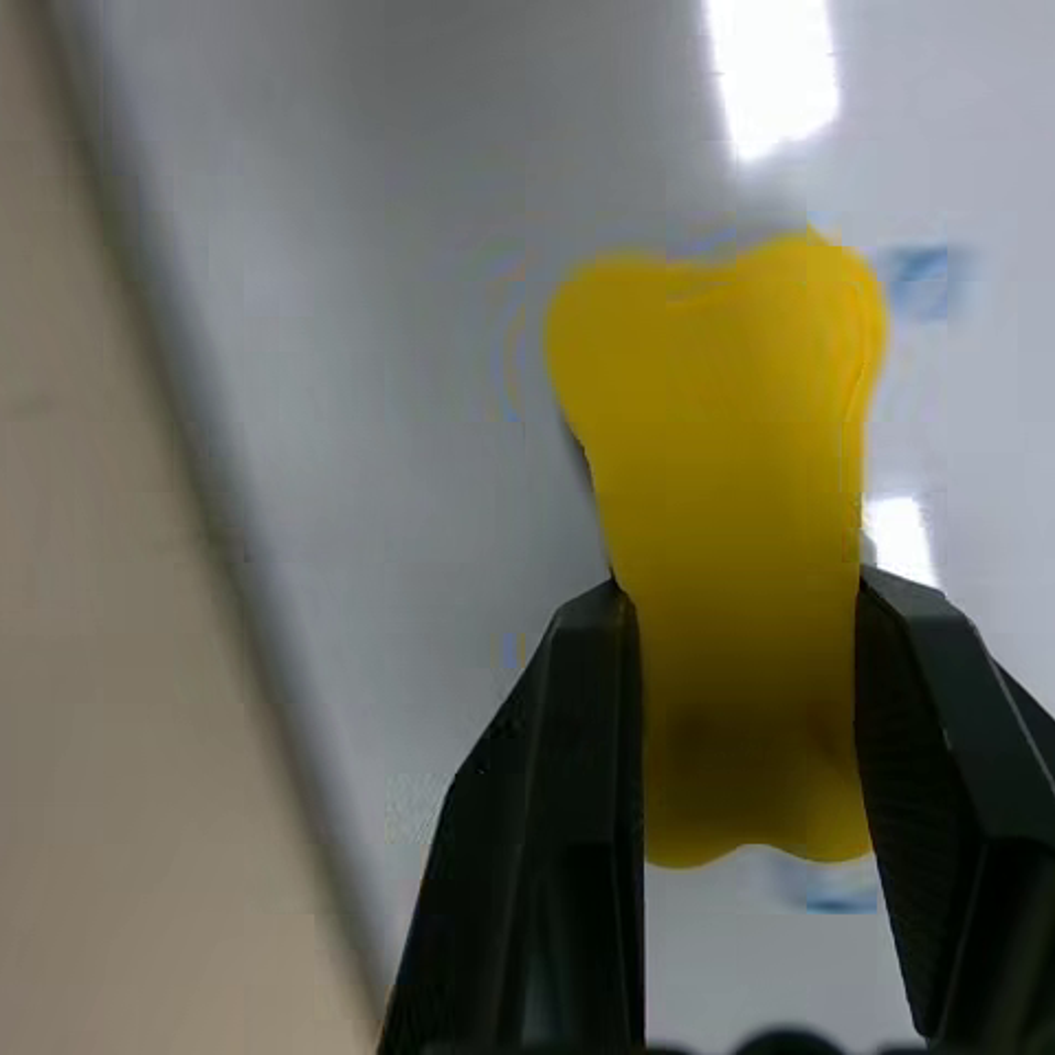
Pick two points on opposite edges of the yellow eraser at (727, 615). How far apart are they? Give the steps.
Physical size: about 6.1 cm
Edges: (712, 262), (737, 846)
Size in pixels = sqrt((737 - 712)^2 + (846 - 262)^2) = 585 px
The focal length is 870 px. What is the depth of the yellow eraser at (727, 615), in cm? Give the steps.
Distance = focal length * physical size / size in pixels = 870 * 6.1 / 585 = 9.1 cm
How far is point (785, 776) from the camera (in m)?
0.090
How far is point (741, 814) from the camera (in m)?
0.092
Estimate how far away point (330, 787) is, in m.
0.126
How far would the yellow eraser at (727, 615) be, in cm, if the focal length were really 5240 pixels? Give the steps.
Distance = focal length * physical size / size in pixels = 5240 * 6.1 / 585 = 54.6 cm
